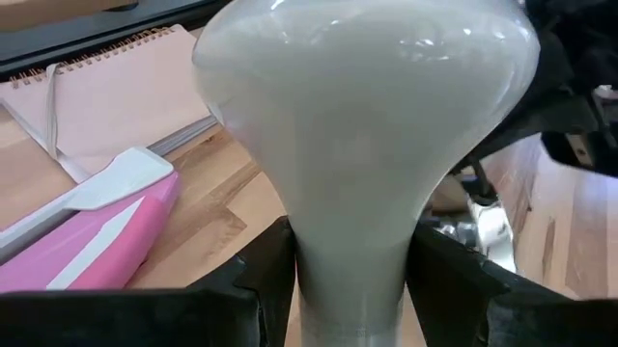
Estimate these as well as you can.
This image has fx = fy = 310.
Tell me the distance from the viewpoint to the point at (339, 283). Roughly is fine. 0.09 m
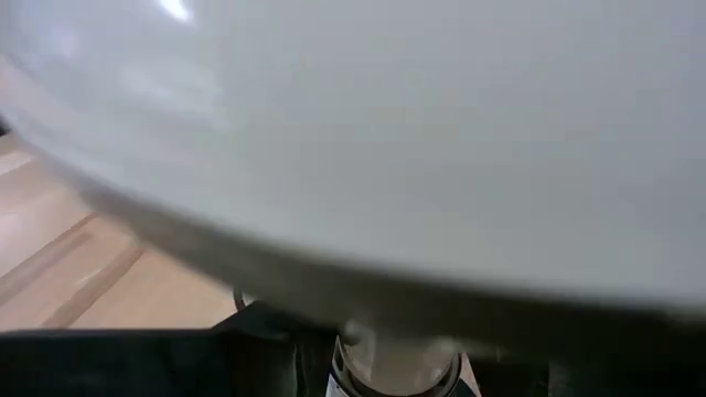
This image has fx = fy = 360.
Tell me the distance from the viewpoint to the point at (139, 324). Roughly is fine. 0.19 m
